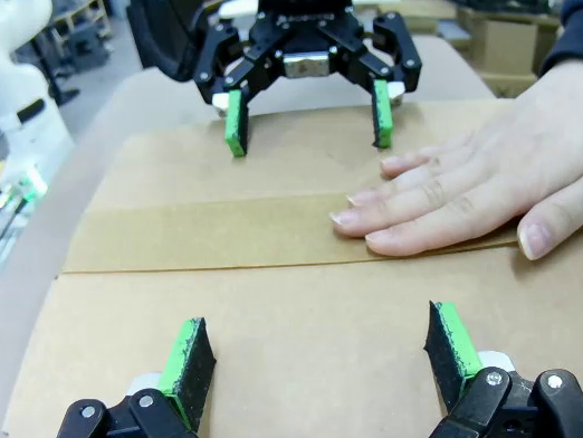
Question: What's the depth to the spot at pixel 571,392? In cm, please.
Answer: Somewhere near 7.3 cm.

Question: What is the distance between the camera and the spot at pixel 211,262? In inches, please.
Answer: The spot at pixel 211,262 sits about 7.1 in away.

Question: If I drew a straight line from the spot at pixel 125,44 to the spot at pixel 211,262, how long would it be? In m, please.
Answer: Approximately 4.410 m.

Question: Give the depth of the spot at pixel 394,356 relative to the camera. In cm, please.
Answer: Depth: 13.7 cm.

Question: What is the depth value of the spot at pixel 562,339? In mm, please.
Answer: Depth: 127 mm.

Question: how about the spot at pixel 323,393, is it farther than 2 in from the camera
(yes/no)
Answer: Yes

